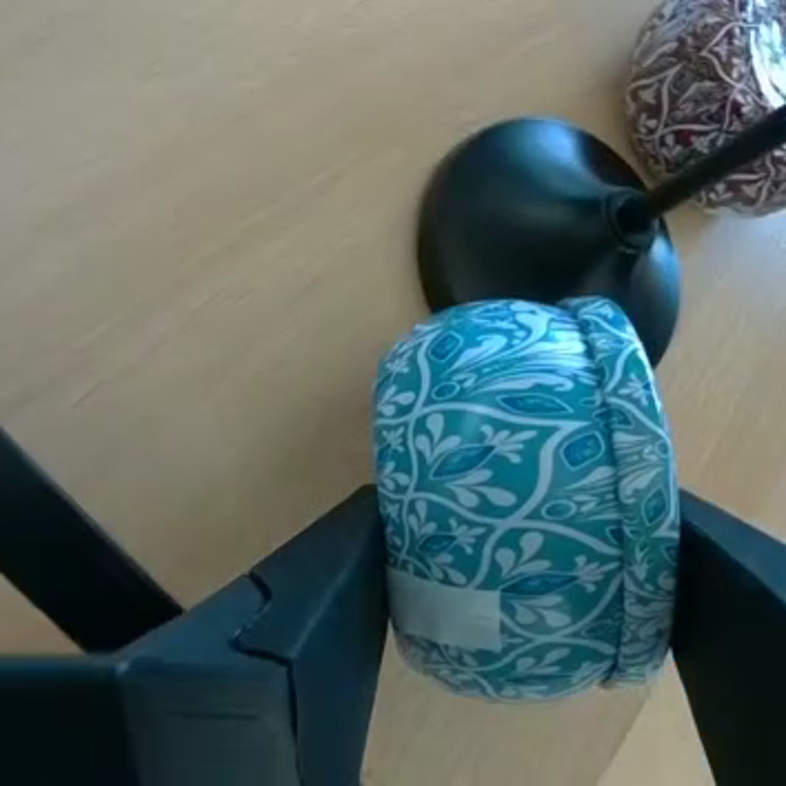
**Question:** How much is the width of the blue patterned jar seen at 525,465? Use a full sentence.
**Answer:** To grasp the blue patterned jar seen at 525,465, the gripper must open about 3.7 cm.

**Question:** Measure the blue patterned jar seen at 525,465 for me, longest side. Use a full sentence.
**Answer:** Lengthwise, the blue patterned jar seen at 525,465 comes in at around 5.4 cm.

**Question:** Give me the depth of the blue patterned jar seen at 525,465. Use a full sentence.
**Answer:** From the lens, the blue patterned jar seen at 525,465 is about 8.8 cm away.

